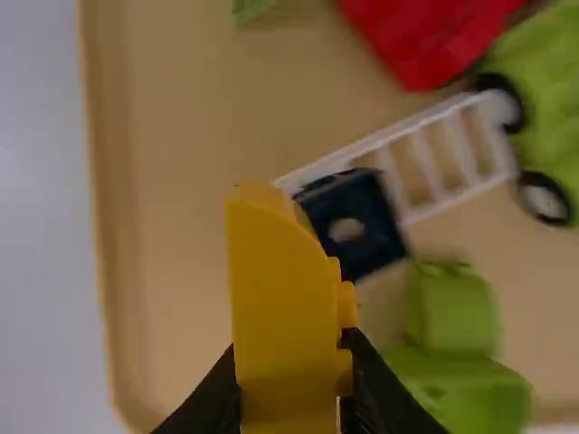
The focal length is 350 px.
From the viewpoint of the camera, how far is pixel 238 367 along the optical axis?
0.071 metres

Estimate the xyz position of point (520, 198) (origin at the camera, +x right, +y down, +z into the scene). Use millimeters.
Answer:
(110, -11, 172)

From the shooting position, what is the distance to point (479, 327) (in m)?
0.154

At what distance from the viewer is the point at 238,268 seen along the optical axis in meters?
0.065

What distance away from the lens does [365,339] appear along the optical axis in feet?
0.274

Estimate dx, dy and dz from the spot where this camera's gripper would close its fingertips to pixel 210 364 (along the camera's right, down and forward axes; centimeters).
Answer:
(-4.4, 3.8, 8.2)

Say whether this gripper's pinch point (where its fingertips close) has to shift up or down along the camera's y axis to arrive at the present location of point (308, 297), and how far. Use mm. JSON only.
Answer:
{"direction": "up", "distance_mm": 20}

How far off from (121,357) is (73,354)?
0.025m

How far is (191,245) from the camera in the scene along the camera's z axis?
16.6 cm

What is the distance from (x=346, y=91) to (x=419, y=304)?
0.104m

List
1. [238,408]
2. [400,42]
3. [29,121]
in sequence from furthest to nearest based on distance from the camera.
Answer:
[29,121] → [400,42] → [238,408]

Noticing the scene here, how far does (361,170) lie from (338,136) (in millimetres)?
23

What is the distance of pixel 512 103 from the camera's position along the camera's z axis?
0.490 ft

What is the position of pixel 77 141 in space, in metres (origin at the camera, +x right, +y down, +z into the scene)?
(-0.099, -0.036, 0.157)

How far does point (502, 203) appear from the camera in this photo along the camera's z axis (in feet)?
0.587

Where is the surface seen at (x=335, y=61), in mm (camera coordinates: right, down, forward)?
(17, -73, 160)

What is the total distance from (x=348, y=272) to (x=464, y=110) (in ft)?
0.309

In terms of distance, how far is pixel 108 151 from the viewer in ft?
0.513

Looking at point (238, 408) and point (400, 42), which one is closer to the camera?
point (238, 408)

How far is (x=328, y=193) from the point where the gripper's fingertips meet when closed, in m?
0.069

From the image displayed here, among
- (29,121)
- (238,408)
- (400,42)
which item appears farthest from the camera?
(29,121)

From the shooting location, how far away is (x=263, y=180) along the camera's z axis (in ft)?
0.540

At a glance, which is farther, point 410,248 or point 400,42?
point 410,248

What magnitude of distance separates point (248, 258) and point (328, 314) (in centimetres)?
1.9

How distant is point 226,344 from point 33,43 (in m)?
0.160

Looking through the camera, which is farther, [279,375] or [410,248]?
[410,248]

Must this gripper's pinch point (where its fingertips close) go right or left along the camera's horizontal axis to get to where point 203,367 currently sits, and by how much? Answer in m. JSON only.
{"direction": "left", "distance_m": 0.048}
